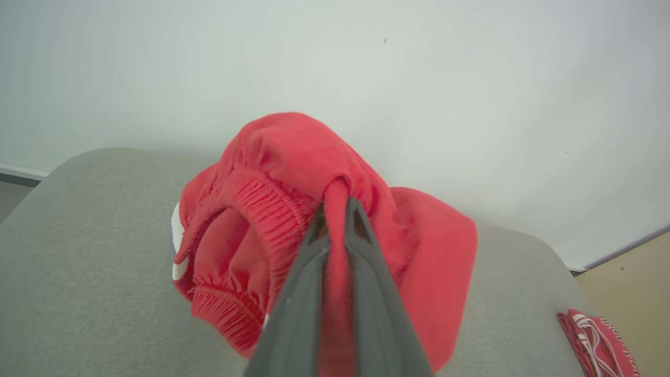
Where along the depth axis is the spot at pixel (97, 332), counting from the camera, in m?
0.238 m
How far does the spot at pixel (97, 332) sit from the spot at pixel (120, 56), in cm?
39.4 cm
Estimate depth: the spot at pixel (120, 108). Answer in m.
0.428 m
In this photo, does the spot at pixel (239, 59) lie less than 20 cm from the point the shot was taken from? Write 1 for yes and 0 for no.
0
